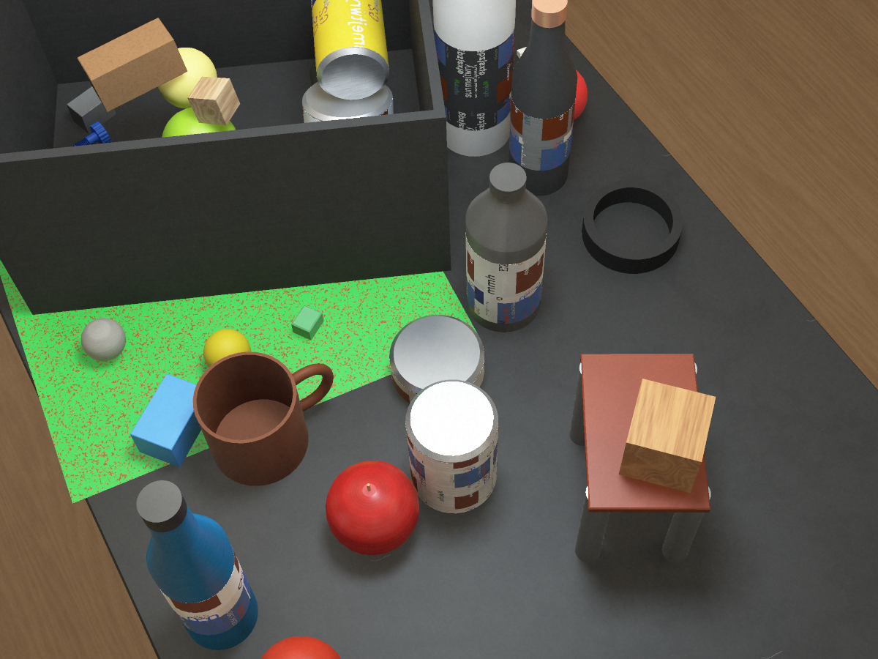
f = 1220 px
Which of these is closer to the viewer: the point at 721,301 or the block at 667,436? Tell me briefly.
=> The nearer one is the block at 667,436.
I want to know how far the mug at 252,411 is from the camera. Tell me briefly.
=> 109.3 cm, roughly.
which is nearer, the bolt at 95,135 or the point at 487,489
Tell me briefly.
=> The nearer one is the point at 487,489.
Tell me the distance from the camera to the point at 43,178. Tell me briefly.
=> It's 99.3 cm away.
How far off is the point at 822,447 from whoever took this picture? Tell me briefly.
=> It's roughly 106.5 cm from the lens.
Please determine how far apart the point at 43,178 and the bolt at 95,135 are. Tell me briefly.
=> Close to 26.6 cm.
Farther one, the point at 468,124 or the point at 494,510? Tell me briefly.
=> The point at 468,124 is the more distant one.
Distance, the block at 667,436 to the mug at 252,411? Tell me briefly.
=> Best guess: 39.4 cm.
